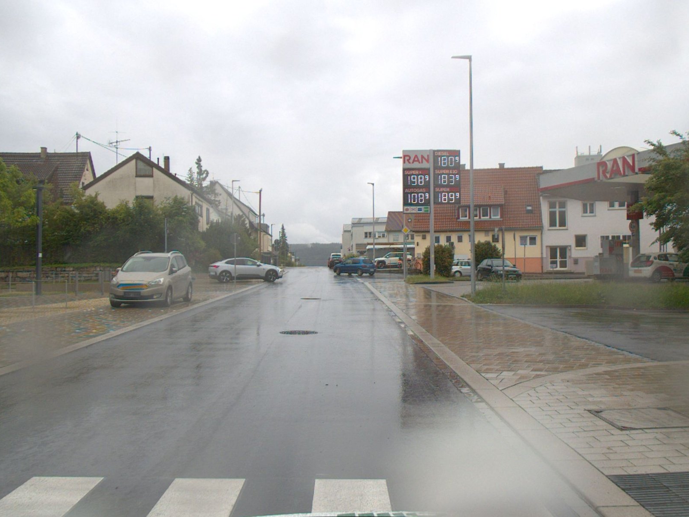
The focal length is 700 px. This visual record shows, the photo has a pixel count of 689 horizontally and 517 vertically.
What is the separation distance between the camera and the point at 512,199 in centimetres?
6570

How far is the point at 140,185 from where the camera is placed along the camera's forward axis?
58.5 metres

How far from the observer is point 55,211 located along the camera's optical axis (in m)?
54.6

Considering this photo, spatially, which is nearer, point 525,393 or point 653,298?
point 525,393

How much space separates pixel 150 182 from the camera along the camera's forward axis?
5859 cm

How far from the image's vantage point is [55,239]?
5413 cm

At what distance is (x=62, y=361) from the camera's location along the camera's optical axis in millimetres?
10366

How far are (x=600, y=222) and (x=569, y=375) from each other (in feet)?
189

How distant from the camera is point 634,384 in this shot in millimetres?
7976

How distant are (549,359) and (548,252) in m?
55.4

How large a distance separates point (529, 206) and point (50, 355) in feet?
201

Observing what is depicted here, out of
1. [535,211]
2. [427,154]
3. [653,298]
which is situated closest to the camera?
[653,298]

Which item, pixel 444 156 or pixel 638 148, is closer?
pixel 638 148

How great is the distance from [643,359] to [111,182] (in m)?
54.4

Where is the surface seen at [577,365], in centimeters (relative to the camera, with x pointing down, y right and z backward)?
(141, 324, -960)

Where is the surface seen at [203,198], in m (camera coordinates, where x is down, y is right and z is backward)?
(-5.33, -13.23, -65.38)

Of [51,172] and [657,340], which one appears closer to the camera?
[657,340]

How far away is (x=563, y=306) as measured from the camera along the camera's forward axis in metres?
22.1

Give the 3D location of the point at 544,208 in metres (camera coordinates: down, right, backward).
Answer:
(-4.36, 18.35, -63.40)

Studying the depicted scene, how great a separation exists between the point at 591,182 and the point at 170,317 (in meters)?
23.5

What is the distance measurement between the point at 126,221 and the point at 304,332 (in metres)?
42.0

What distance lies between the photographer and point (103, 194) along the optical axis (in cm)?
5827

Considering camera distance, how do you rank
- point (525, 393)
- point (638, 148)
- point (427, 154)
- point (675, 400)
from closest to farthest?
point (675, 400) < point (525, 393) < point (638, 148) < point (427, 154)
